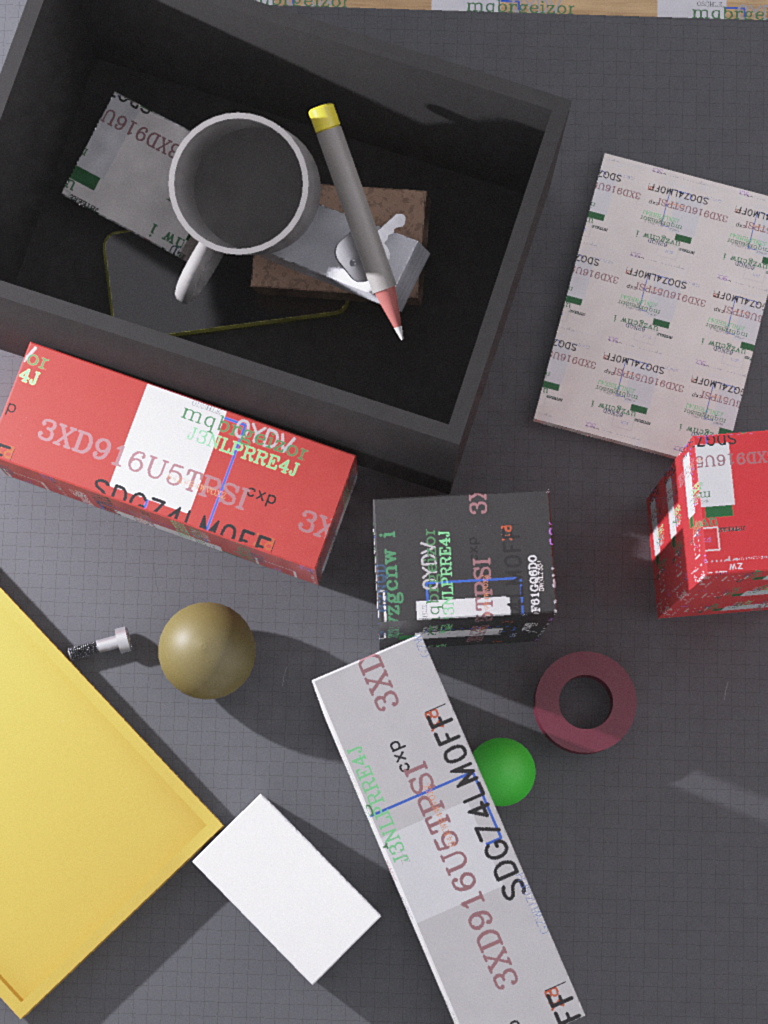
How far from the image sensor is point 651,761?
4.582 feet

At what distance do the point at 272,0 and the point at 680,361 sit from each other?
95.4cm

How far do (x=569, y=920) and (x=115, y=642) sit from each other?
0.31m

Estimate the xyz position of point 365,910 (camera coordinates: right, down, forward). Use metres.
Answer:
(-0.010, 0.226, 1.335)

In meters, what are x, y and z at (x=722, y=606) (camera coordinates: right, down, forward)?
(0.196, 0.055, 1.367)

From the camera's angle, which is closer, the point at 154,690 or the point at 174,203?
the point at 174,203

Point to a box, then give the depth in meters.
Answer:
(175, 463), 1.347 meters

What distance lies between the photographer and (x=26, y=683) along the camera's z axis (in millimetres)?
1400

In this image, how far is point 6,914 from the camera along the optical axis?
4.526 ft

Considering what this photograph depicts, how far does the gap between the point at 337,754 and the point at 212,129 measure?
0.37m

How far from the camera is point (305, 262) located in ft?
4.46

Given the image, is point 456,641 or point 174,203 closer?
point 174,203

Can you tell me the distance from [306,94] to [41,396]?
0.782ft

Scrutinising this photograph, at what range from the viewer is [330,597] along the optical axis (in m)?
1.41

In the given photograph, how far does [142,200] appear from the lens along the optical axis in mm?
1405

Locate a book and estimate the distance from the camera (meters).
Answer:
(659, 310), 1.428 meters

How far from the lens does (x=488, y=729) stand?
139.9 centimetres

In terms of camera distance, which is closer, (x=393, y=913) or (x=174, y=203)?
(x=174, y=203)

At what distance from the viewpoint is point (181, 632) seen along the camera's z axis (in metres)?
1.35
